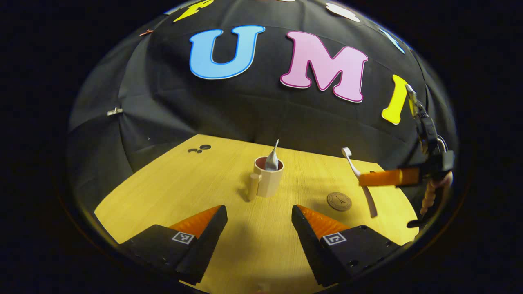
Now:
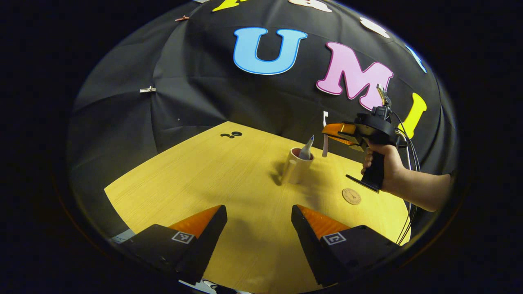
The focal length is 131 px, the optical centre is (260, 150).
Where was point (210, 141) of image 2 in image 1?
[178, 158]
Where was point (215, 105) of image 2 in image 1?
[182, 119]
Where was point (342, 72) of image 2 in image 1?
[308, 61]
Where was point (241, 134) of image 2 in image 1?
[210, 146]
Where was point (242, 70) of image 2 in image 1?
[200, 78]
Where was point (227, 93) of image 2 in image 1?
[190, 104]
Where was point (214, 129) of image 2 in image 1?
[182, 144]
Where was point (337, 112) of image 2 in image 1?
[310, 107]
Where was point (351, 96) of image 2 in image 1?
[323, 87]
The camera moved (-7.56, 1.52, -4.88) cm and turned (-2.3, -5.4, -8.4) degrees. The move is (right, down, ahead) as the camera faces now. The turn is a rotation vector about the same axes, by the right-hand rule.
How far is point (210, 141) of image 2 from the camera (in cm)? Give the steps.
Match in image 1: (178, 158)
Lens distortion: too large to triangulate
Estimated depth ≈ 51.4 cm
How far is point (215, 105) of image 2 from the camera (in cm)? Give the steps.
Match in image 1: (182, 119)
Lens distortion: too large to triangulate
Estimated depth ≈ 67.4 cm
